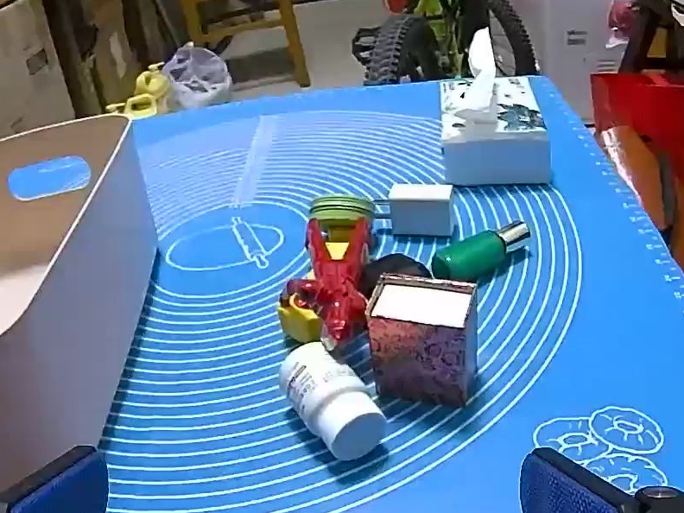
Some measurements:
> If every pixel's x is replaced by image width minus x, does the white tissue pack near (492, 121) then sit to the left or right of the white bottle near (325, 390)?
Left.
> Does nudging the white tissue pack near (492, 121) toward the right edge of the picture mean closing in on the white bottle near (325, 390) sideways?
No.
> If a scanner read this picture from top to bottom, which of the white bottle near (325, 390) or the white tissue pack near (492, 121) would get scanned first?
The white tissue pack.
